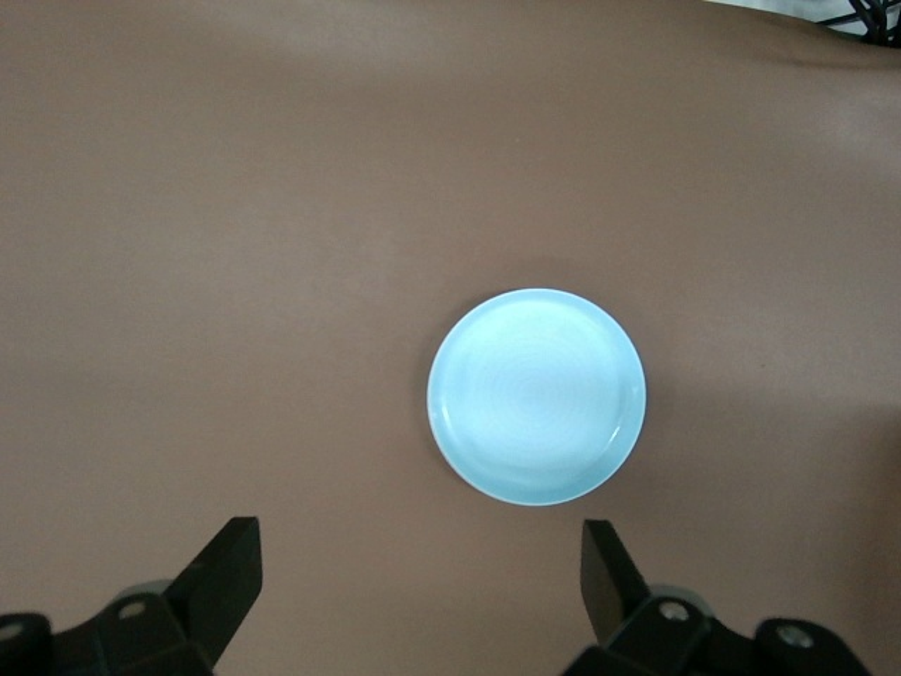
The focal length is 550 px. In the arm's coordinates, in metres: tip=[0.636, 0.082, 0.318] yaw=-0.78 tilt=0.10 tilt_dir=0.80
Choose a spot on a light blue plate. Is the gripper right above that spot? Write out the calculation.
Light blue plate: at (537, 379)
Spot straight below the gripper: (444, 420)
Offset right in the picture ≈ 0.081 m
Offset up in the picture ≈ 0.033 m
Picture right, in the arm's axes = (cos(yaw), sin(yaw)) = (cos(-0.78), sin(-0.78)) = (0.711, -0.703)
Picture up, in the arm's axes = (-sin(yaw), cos(yaw)) = (0.703, 0.711)
Move = offset right × picture right + offset up × picture up = 0.081 × (0.711, -0.703) + 0.033 × (0.703, 0.711) = (0.081, -0.033) m
Target = tip + move = (0.636, 0.082) + (0.081, -0.033) = (0.717, 0.049) m
Distance to move = √(0.081² + (-0.033)²) = 0.087 m
Lined up (within 0.02 m)? 0.087 ≥ 0.02, so no
